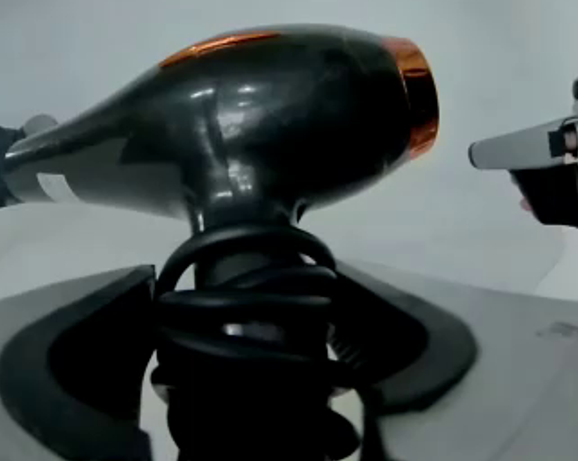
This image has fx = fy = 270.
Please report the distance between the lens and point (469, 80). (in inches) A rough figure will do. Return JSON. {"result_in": 22}
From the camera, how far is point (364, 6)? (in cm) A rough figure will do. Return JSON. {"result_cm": 51}
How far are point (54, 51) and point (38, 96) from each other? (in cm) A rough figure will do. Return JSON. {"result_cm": 24}
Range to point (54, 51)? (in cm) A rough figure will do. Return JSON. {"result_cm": 64}
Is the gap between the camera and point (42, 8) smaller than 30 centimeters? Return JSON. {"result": false}
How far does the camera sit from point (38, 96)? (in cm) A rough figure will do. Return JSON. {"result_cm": 74}
